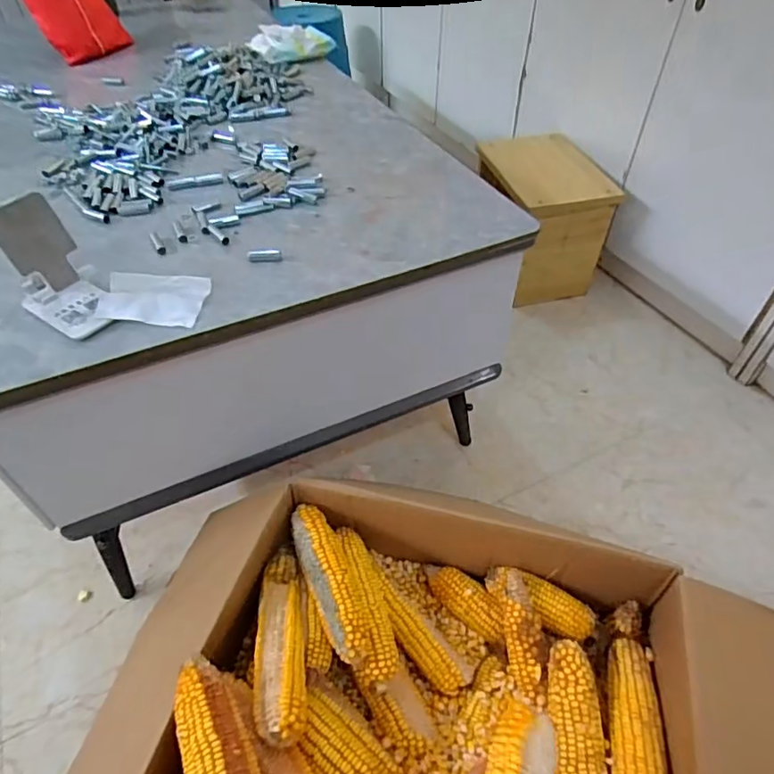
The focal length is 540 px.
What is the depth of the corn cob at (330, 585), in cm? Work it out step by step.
Edges: (302, 503), (360, 664)
Actual size ≈ 19.0 cm
Size in pixels = √((360 - 302)² + (664 - 503)²) = 171 px
Distance = focal length × actual size / size in pixels = 540 × 19.0 / 171 = 60.0 cm
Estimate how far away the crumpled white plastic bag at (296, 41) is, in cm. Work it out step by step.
Edges: (246, 44), (335, 43)
Actual size ≈ 18.7 cm
Size in pixels = √((335 - 246)² + (44 - 43)²) = 89 px
Distance = focal length × actual size / size in pixels = 540 × 18.7 / 89 = 113.5 cm
